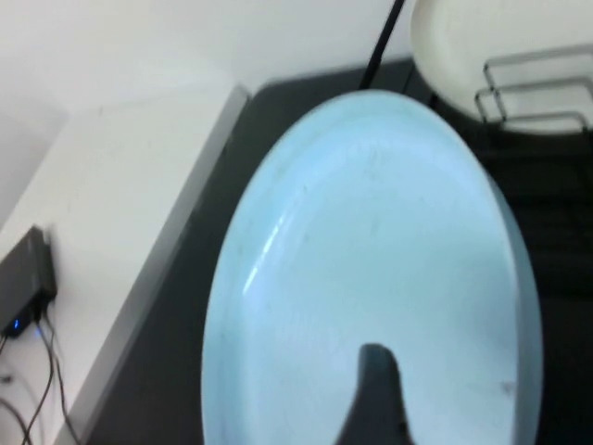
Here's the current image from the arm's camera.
estimated 3D distance, the point at [436, 106] to the point at [570, 51]:
0.163 m
the point at [20, 120] depth value:
1.438 m
farther target (the point at [550, 333], the point at [79, 405]):
the point at [79, 405]
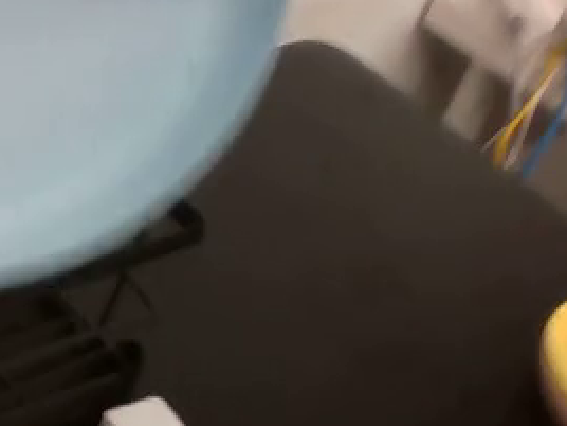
estimated 3D distance, the point at [536, 299] to the point at [252, 119]:
0.261 m
the point at [405, 189] depth value:
1.017 m
farther target (the point at [544, 240], the point at [115, 302]):
the point at [544, 240]
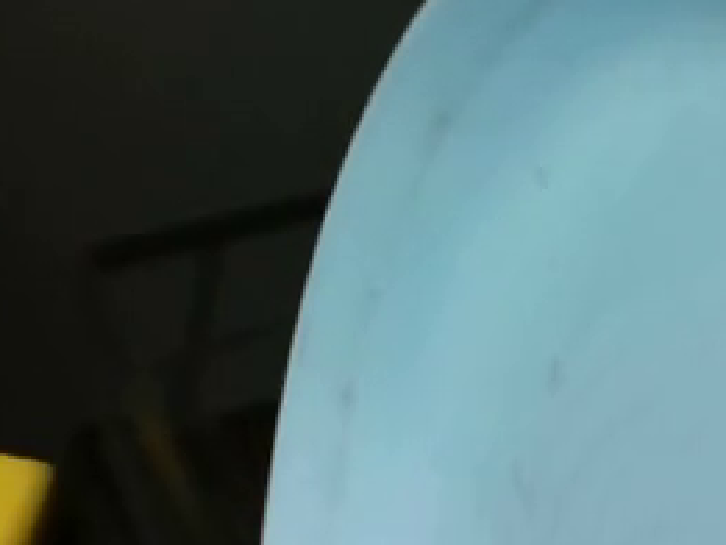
estimated 3D distance, the point at [332, 129] to the point at [123, 285]:
0.102 m
the point at [599, 251] depth value:
0.212 m
farther target (the point at [45, 387], the point at [299, 15]):
the point at [299, 15]
